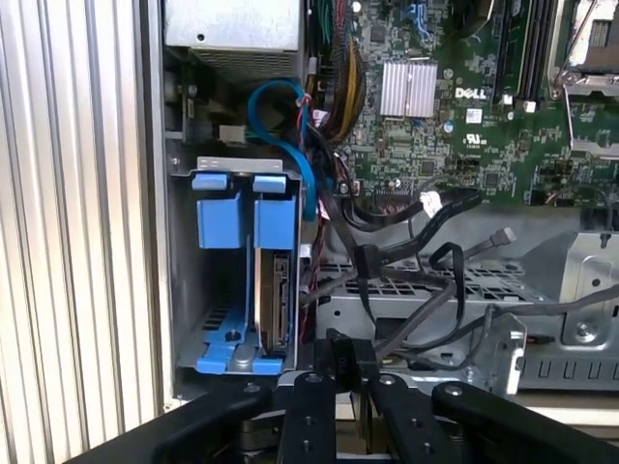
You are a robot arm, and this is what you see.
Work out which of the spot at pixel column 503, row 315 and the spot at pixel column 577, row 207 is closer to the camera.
spot at pixel column 503, row 315
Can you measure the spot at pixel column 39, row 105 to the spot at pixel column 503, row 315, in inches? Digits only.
16.1
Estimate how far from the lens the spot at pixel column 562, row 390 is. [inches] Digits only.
11.5
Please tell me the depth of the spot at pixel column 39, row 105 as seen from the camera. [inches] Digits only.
13.2
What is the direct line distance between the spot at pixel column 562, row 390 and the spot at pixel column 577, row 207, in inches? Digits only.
6.2
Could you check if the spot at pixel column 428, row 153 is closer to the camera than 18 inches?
Yep.
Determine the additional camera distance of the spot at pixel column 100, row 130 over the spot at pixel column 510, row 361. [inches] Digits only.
4.9
